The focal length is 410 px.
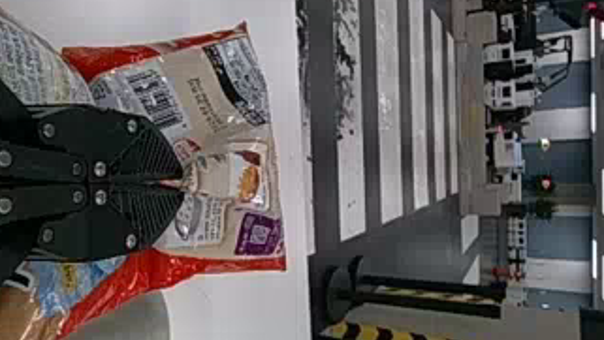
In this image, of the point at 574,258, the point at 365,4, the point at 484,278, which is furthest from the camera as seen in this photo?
the point at 574,258

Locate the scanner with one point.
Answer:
(143,331)

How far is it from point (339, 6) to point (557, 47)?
34.863 feet

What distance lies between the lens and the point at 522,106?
8.904 metres

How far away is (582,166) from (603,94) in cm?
267.3

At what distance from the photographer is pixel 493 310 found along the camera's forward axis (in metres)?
1.927

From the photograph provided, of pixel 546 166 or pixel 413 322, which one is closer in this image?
pixel 413 322

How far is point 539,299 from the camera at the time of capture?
12.974 m

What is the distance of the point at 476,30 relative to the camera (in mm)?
6150

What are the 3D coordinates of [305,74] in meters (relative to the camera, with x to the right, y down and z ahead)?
(0.020, -0.504, 2.161)

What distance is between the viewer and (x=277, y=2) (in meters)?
0.564

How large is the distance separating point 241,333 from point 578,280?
15.215 metres

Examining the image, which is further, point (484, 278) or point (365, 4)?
point (484, 278)

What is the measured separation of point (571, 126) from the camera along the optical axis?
12560 millimetres

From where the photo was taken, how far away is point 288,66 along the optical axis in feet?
1.909

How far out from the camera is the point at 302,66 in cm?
211.8

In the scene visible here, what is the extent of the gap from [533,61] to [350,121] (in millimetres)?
7885

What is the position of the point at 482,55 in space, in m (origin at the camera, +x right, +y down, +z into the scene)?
(3.324, -2.114, 7.486)
